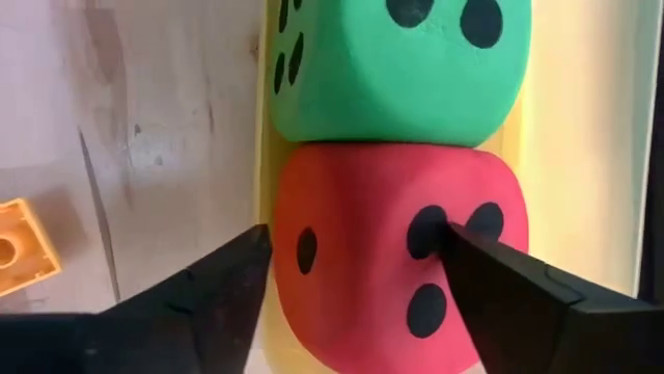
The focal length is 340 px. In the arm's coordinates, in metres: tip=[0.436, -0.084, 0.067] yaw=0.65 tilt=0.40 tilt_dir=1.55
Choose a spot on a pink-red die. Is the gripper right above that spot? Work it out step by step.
Pink-red die: pixel (399, 259)
Where the gripper would land: (362, 243)
Offset right in the image ≈ 0.004 m
Offset up in the image ≈ -0.001 m
Image right, in the arm's axes = (cos(yaw), sin(yaw)) = (cos(0.65), sin(0.65)) = (0.796, 0.605)
Image up, in the arm's axes = (-sin(yaw), cos(yaw)) = (-0.605, 0.796)
Move = offset right * image right + offset up * image up = 0.004 * (0.796, 0.605) + (-0.001) * (-0.605, 0.796) = (0.004, 0.002) m
Target = tip + move = (0.436, -0.084) + (0.004, 0.002) = (0.440, -0.082) m
Distance to move = sqrt(0.004^2 + 0.002^2) = 0.004 m
Lined up (within 0.02 m)? 0.004 < 0.02, so yes
